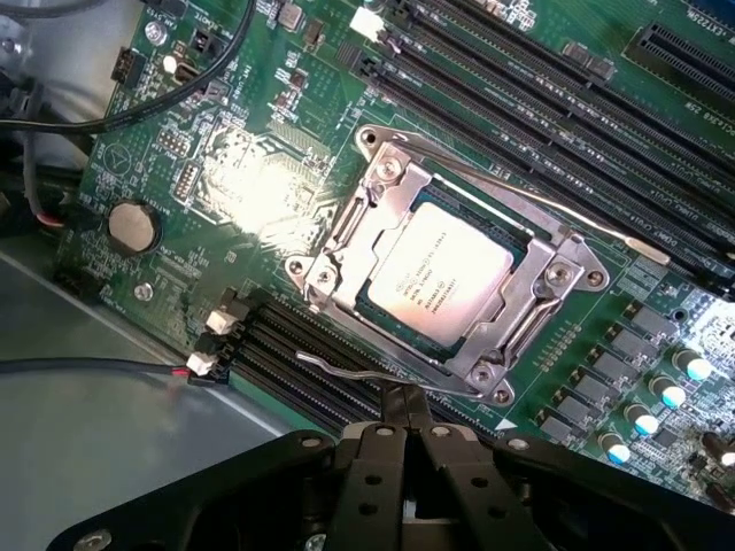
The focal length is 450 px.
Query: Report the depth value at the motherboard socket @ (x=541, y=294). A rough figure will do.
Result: 16 centimetres.
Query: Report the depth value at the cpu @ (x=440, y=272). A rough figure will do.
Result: 16 centimetres.
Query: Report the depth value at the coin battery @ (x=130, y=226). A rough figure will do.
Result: 18 centimetres.
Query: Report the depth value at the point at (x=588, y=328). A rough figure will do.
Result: 16 centimetres.
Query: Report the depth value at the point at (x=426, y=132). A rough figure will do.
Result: 16 centimetres.
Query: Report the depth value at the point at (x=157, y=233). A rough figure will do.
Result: 18 centimetres.
